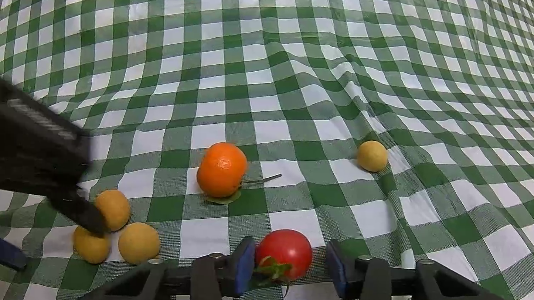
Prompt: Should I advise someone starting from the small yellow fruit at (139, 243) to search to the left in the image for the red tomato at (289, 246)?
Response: No

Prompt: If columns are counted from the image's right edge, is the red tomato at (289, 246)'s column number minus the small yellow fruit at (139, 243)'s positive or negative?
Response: Negative

